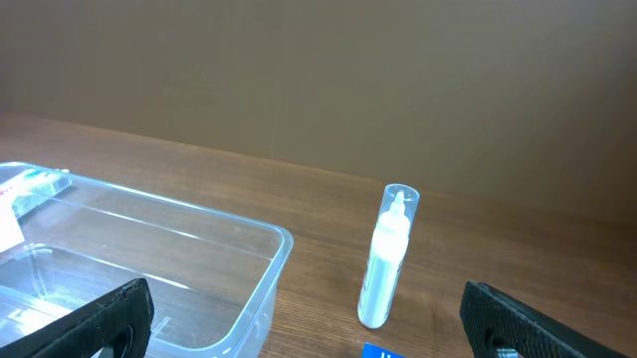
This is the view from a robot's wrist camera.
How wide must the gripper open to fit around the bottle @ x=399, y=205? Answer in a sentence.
Width-wise, the bottle @ x=399, y=205 comes in at 2.7 centimetres.
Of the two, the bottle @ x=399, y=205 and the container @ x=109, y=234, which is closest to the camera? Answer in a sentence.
Of the bottle @ x=399, y=205 and the container @ x=109, y=234, the shallower in depth is the bottle.
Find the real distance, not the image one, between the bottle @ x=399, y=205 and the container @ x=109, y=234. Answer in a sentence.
The direct distance between the bottle @ x=399, y=205 and the container @ x=109, y=234 works out to 34.4 centimetres.
